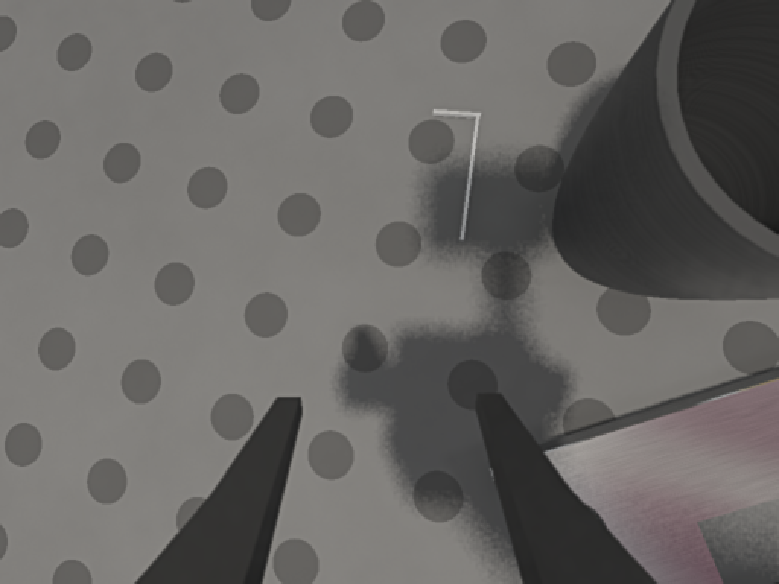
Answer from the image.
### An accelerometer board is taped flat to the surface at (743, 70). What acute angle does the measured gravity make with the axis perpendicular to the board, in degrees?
86 degrees.

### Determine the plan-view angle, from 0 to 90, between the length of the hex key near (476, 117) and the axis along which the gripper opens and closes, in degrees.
81 degrees.

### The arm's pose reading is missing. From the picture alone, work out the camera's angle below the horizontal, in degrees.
81 degrees.

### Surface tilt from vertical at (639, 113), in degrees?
0 degrees.

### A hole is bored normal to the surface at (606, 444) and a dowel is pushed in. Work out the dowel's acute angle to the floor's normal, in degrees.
0 degrees.

